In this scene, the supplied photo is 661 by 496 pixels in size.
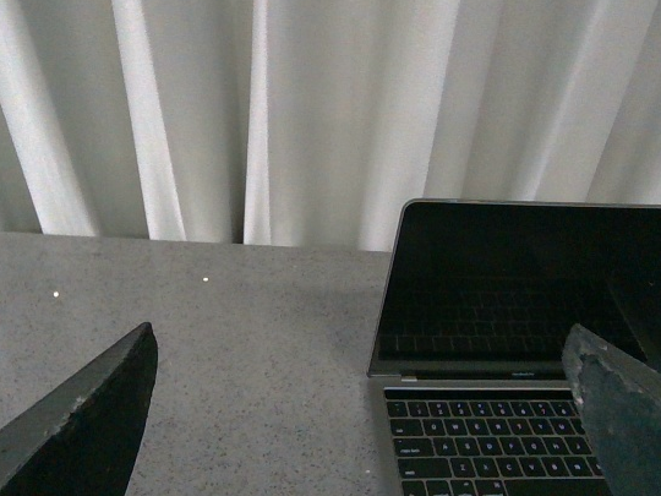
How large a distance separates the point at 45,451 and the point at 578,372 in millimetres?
92

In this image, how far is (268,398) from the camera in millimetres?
447

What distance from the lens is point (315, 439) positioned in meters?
0.414

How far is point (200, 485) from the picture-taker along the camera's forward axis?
0.371m

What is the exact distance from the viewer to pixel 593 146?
578 millimetres

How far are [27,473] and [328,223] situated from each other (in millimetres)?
624

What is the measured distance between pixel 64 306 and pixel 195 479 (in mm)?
272

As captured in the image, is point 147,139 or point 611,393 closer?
point 611,393

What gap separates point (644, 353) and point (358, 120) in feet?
1.255

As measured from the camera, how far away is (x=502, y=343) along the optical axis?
17.21 inches

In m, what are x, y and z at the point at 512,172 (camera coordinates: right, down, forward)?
(0.233, -0.098, 0.634)

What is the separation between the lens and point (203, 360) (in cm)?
48.0

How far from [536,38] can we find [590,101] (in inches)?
3.56

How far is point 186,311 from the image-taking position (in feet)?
1.770

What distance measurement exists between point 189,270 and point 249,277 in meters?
0.076

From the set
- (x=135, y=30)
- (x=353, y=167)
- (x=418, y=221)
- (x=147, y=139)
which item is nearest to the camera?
(x=418, y=221)

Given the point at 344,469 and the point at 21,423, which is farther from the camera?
the point at 344,469

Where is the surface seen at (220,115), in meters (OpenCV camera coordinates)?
(-0.131, -0.157, 0.573)

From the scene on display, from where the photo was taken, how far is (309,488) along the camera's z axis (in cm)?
37.6

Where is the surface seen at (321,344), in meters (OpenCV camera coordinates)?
(-0.010, 0.101, 0.513)

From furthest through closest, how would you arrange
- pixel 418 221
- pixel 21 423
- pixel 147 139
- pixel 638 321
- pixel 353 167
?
pixel 353 167 → pixel 147 139 → pixel 638 321 → pixel 418 221 → pixel 21 423

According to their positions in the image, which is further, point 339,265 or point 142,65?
point 339,265

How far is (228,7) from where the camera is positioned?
1.700 feet
